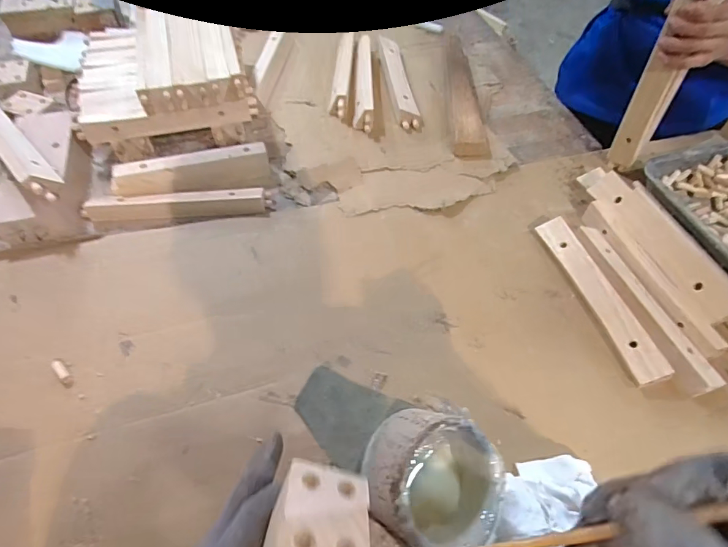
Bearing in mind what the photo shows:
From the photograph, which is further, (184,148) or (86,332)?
(184,148)

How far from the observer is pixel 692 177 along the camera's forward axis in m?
0.717

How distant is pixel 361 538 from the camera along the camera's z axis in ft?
0.632

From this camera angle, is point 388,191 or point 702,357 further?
point 388,191

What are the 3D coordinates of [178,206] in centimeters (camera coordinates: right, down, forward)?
(-27.4, -9.8, 65.2)

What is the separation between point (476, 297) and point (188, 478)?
0.398 metres

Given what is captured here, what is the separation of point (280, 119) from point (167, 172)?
9.25 inches

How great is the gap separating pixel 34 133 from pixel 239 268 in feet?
1.274

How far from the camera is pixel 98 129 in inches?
26.56

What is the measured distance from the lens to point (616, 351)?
534mm

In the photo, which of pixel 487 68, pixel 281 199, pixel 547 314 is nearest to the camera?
pixel 547 314

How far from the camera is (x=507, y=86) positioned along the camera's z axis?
89.5 cm

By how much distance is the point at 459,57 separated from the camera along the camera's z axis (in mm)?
874

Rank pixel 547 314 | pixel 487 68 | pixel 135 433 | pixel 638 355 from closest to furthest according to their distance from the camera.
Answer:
pixel 135 433
pixel 638 355
pixel 547 314
pixel 487 68

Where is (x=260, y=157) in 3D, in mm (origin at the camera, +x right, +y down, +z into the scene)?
(-160, -180, 686)

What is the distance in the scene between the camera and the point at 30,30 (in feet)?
2.903

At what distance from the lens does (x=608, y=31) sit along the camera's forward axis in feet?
2.723

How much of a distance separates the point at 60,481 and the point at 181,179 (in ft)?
1.360

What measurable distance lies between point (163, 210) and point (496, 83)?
67.0cm

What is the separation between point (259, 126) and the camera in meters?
0.779

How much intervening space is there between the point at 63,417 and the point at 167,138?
1.561ft

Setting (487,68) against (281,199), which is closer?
(281,199)

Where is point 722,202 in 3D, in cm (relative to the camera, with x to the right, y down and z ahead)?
(56.8, -11.3, 70.2)
